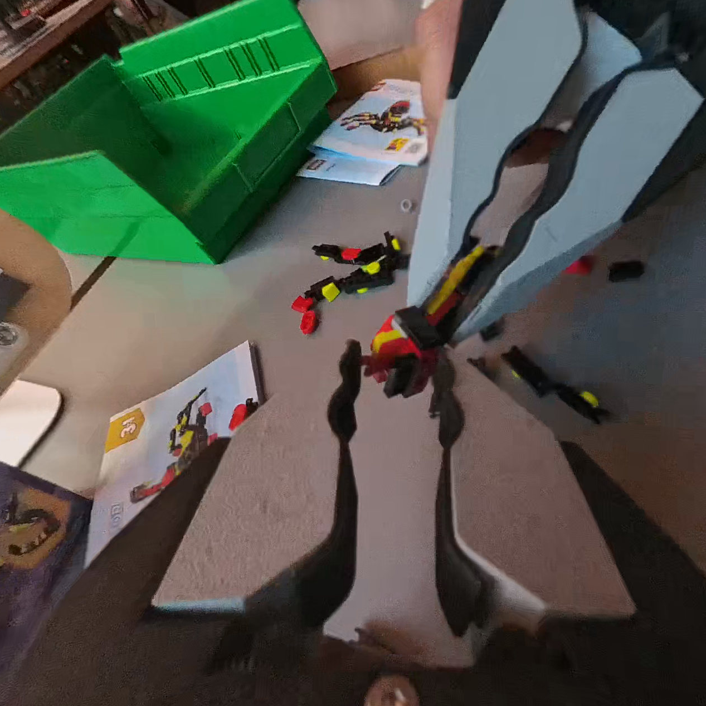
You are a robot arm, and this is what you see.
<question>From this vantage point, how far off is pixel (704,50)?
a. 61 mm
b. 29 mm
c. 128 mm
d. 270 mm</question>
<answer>c.</answer>
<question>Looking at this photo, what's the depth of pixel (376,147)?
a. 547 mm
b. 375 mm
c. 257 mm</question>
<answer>b.</answer>
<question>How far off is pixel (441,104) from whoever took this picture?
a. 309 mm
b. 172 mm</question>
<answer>b.</answer>
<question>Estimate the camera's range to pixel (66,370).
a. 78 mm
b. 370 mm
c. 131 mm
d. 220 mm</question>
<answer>b.</answer>
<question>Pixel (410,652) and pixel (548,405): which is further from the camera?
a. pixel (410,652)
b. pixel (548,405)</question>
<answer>b.</answer>
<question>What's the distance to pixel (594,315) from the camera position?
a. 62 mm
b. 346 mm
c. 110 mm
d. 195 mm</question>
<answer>d.</answer>
